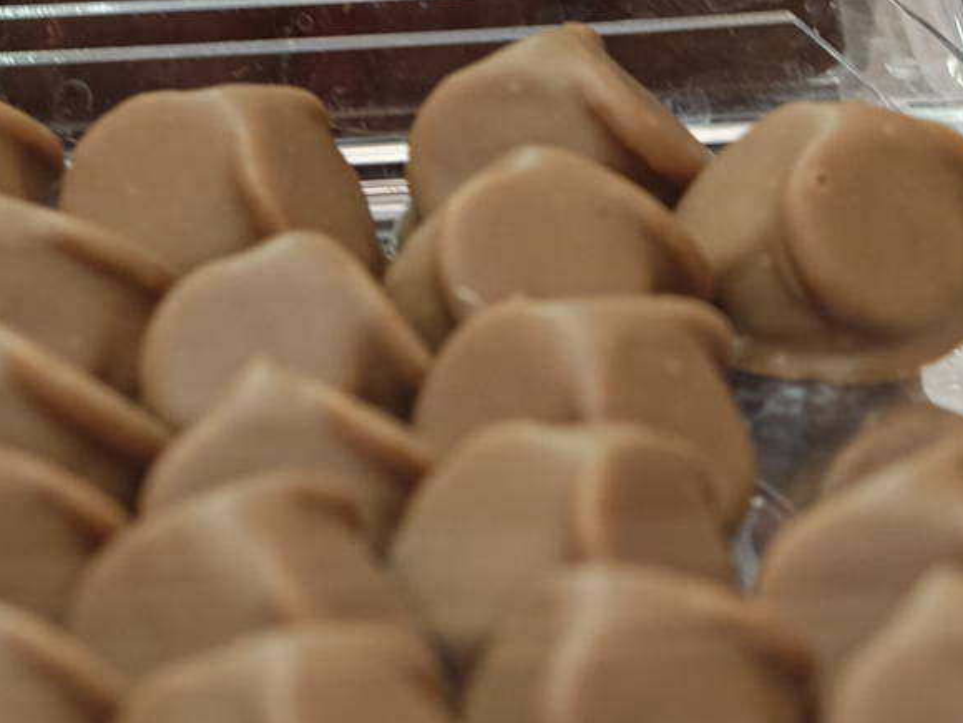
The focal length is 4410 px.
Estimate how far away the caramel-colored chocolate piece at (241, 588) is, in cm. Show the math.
Edges: (68, 620), (385, 558)
Physical size: about 2.7 cm
Apparent size = sqrt((385 - 68)^2 + (620 - 558)^2) = 323 px
Depth = focal length * physical size / apparent size = 4410 * 2.7 / 323 = 36.9 cm
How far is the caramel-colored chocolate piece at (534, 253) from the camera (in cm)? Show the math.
Edges: (384, 284), (688, 235)
Physical size: about 2.9 cm
Apparent size = sqrt((688 - 384)^2 + (284 - 235)^2) = 308 px
Depth = focal length * physical size / apparent size = 4410 * 2.9 / 308 = 41.5 cm
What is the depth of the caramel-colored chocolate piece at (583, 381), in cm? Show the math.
Edges: (421, 386), (754, 468)
Physical size: about 3.1 cm
Apparent size = sqrt((754 - 421)^2 + (468 - 386)^2) = 343 px
Depth = focal length * physical size / apparent size = 4410 * 3.1 / 343 = 39.9 cm
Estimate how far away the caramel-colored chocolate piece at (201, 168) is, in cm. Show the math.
Edges: (59, 200), (365, 196)
Physical size: about 2.9 cm
Apparent size = sqrt((365 - 59)^2 + (200 - 196)^2) = 306 px
Depth = focal length * physical size / apparent size = 4410 * 2.9 / 306 = 41.8 cm
